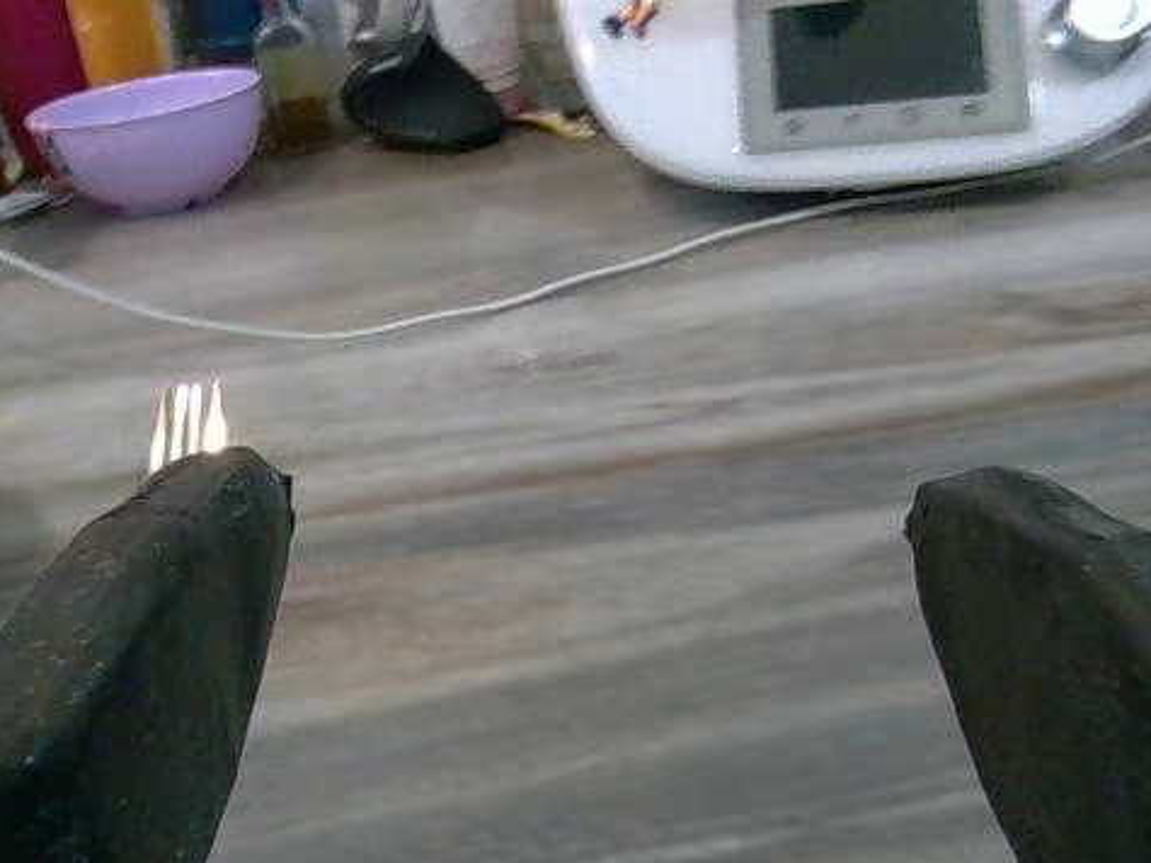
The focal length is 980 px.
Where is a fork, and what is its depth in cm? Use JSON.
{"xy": [187, 425], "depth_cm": 34.6}
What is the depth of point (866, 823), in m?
0.18
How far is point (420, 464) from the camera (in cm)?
30.5
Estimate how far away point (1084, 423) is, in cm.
27.9
